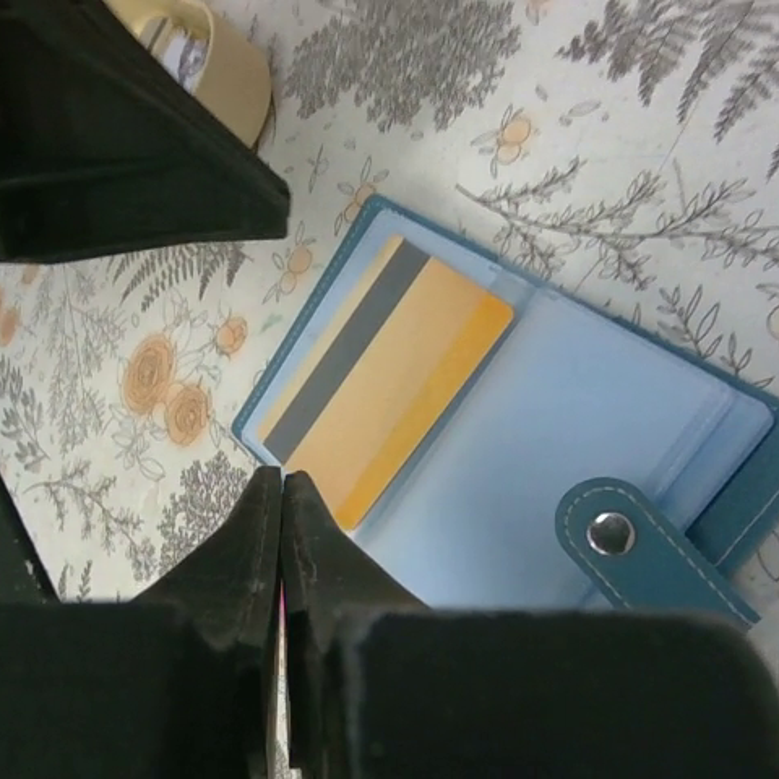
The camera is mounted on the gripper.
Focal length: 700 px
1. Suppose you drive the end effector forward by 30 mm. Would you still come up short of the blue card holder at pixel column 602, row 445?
No
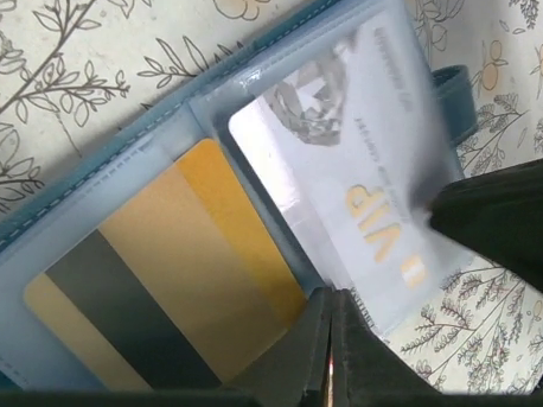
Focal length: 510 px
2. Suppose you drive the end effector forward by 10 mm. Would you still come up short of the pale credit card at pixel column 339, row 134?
Yes
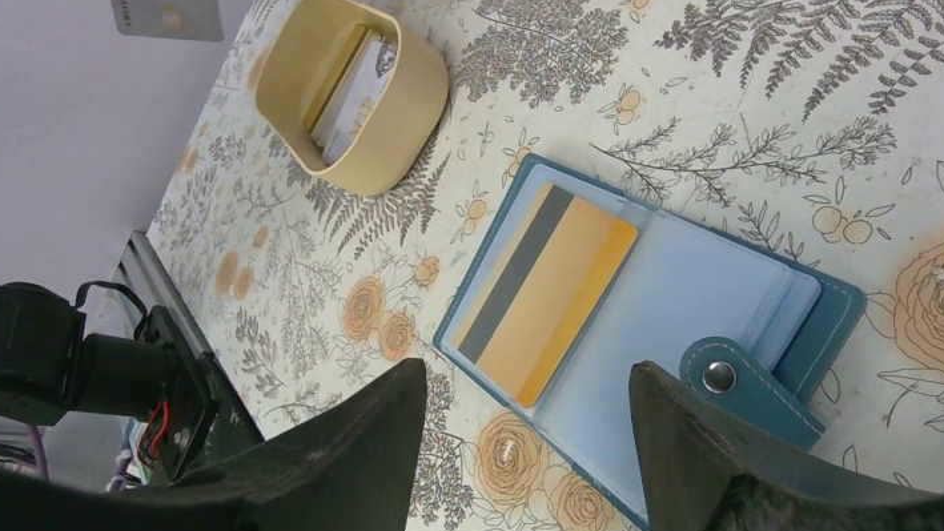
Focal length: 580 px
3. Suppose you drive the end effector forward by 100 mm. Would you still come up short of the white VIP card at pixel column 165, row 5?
Yes
